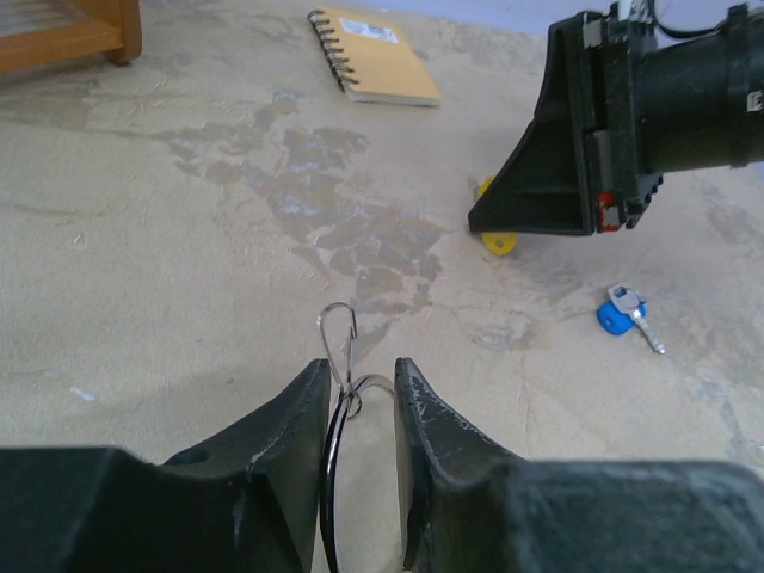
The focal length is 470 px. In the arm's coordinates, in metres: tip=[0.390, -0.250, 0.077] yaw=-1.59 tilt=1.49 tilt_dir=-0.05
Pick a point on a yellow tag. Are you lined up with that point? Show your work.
Yellow tag: pixel (496, 240)
Where the gripper would land if lowered vertically: (320, 436)
Gap right in the image ~ 0.100 m
Gap up in the image ~ 0.135 m
Image right, in the arm's axes = (cos(yaw), sin(yaw)) = (cos(-1.59), sin(-1.59)) = (-0.019, -1.000)
Image up, in the arm's axes = (-sin(yaw), cos(yaw)) = (1.000, -0.019)
Move = gap right * image right + gap up * image up = 0.100 * (-0.019, -1.000) + 0.135 * (1.000, -0.019) = (0.133, -0.103) m
Target = tip + move = (0.390, -0.250) + (0.133, -0.103) = (0.523, -0.353) m
Length of the move = sqrt(0.133**2 + (-0.103)**2) = 0.168 m
Lined up (within 0.02 m)? 0.168 >= 0.02, so no
